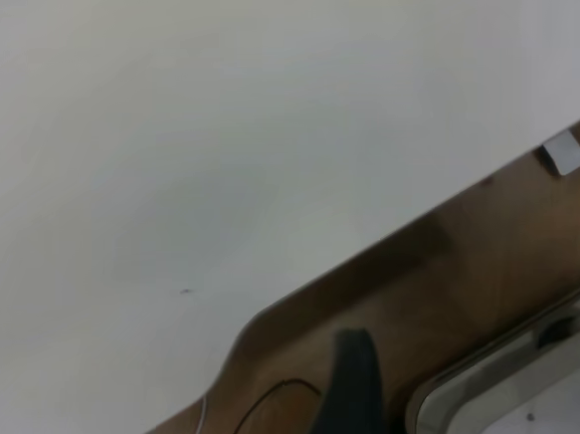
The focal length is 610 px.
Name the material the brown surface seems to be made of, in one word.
Wood
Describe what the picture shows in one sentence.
A broad, pale white surface fills most of the view, with a brown surface beside it, a thin dark curved line, a blurry dark shape at the bottom and part of a light grey object with rounded edges in the lower right corner.
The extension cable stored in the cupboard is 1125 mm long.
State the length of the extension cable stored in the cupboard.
1125 mm
Does the camera see the small white tag at pixel <564, 153> at a greater distance than pixel <427, 119>?
Yes
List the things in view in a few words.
White sheet-like surface, brown surface, small white tag, thin dark cord, blurry dark shape, grey rounded object
